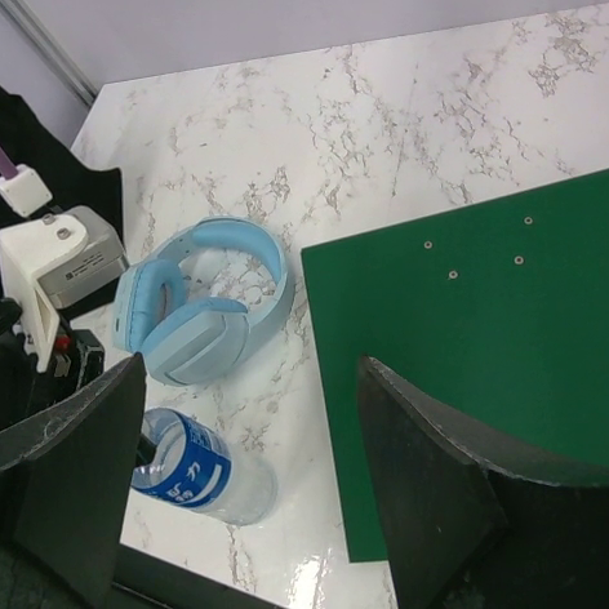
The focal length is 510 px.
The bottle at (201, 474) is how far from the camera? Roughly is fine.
365 mm
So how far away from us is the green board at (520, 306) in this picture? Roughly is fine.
411 mm
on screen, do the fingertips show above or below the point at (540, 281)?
below
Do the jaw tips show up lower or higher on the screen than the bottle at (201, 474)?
higher
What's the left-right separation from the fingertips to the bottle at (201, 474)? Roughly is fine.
37 mm left
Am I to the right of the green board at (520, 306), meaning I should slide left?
no
